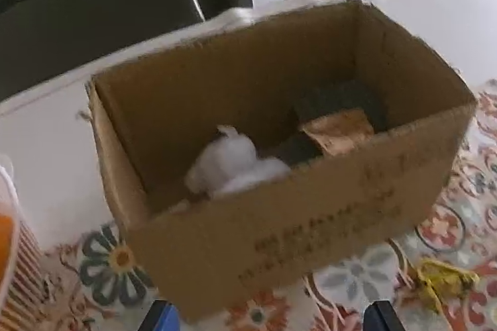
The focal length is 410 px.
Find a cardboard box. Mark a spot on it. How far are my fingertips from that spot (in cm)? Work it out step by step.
Where the fingertips would meet: at (270, 312), depth ≈ 13.1 cm
Cardboard box: at (160, 107), depth ≈ 31.3 cm
Ahead = object depth − fingertip depth = 31.3 − 13.1 = 18.2 cm
Right of the fingertips ≈ -8.9 cm
Down from the fingertips ≈ -11.5 cm
Distance = √(ahead² + right² + down²) = √(18.2² + (-8.9)² + (-11.5)²) = 23.3 cm
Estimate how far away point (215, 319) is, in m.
0.323
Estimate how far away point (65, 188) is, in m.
0.407
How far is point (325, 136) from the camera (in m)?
0.328
